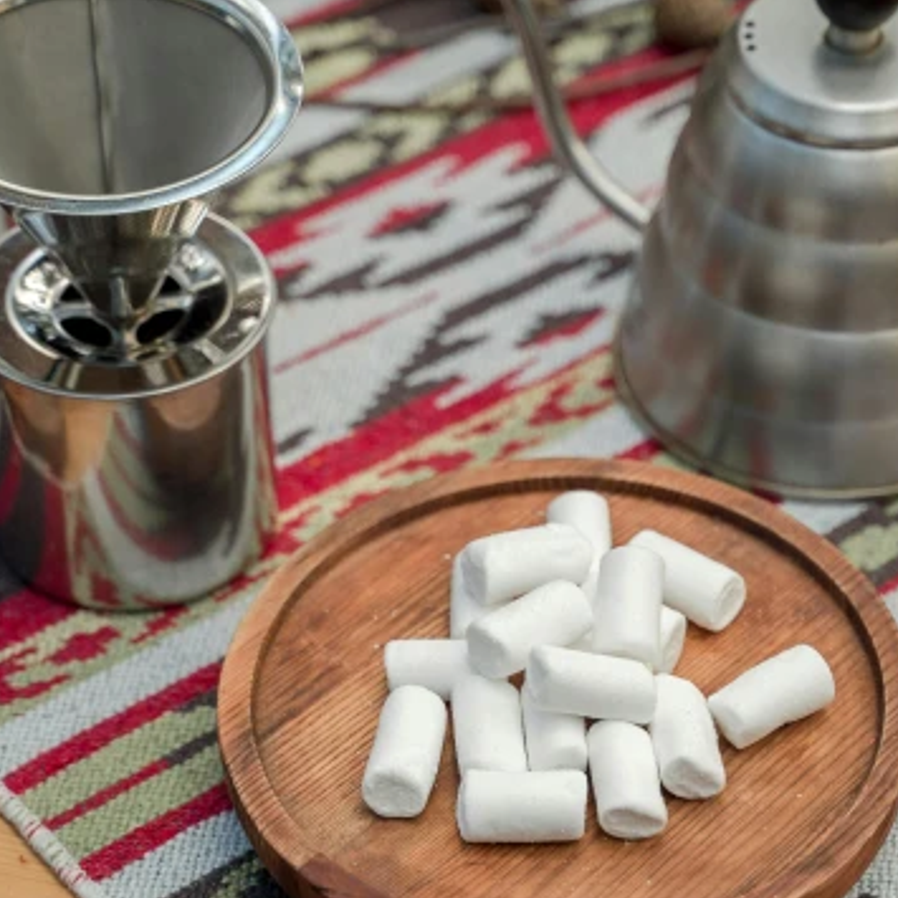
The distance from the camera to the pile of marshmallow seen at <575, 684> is 1.039 m.
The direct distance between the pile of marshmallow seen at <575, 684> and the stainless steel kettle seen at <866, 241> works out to 0.197 m.
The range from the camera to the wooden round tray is 1.025 m.
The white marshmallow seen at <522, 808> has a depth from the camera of 1.026 m.
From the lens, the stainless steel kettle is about 1.130 m away.
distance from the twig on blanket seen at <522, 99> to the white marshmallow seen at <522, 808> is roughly 0.447 m
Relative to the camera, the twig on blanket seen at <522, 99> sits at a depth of 1.387 m.
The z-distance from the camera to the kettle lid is 1.125 m.
